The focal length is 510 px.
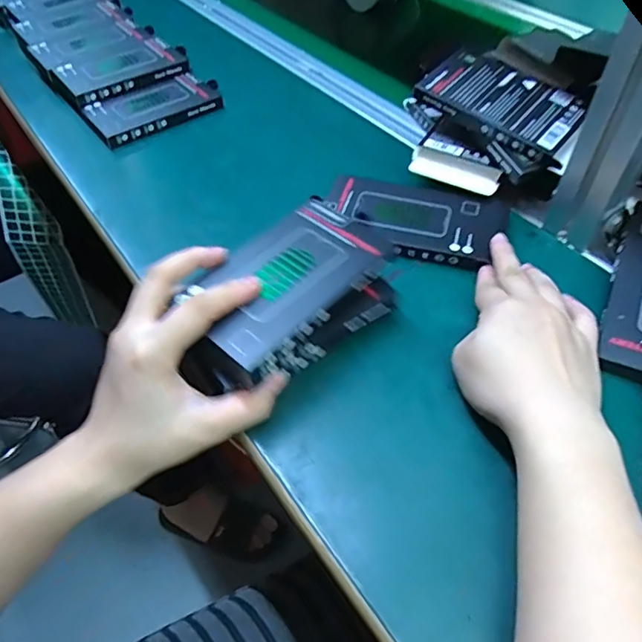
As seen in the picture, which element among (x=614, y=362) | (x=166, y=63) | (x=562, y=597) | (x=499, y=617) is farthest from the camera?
(x=166, y=63)

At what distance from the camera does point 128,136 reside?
519mm

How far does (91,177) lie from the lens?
1.651 feet

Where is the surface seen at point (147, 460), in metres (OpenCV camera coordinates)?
(-0.101, 0.081, 0.298)

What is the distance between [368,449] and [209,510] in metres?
0.71

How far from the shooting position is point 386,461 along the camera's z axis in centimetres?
30.5

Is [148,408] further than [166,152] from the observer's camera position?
No

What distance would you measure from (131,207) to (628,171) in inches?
16.19

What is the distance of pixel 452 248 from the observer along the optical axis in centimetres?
39.7

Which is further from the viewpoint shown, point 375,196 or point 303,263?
point 375,196

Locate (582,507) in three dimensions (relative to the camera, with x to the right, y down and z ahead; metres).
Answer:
(0.115, 0.083, 0.226)

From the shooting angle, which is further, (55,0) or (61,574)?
(61,574)

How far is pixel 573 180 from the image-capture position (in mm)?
388

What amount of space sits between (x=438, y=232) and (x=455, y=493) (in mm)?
204

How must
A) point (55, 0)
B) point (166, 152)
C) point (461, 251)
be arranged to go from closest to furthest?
point (461, 251) → point (166, 152) → point (55, 0)

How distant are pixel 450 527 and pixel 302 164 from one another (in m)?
0.41

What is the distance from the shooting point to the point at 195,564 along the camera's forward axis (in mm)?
926

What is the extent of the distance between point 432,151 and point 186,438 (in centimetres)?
31.8

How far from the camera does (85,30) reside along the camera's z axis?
63.7 cm

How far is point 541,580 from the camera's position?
0.22m

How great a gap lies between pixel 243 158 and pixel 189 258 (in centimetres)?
24.0

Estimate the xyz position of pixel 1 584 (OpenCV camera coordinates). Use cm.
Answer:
(-18.7, 15.4, 29.8)

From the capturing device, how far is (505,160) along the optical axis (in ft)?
1.38
